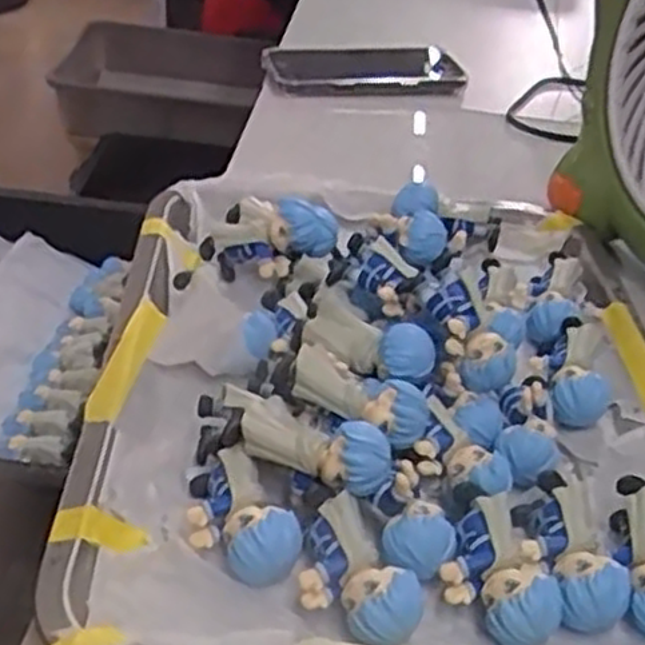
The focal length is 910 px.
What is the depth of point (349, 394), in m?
0.35
